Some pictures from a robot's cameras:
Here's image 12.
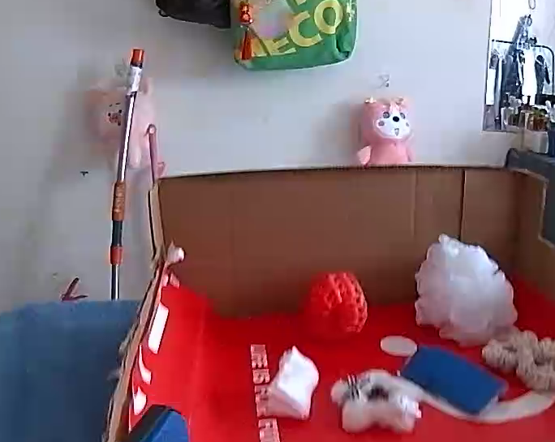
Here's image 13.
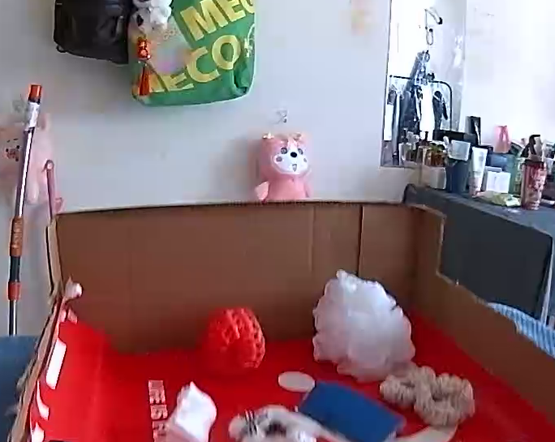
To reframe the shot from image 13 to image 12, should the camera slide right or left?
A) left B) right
A) left
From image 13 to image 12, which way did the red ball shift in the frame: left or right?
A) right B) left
A) right
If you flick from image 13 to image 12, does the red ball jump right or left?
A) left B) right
B) right
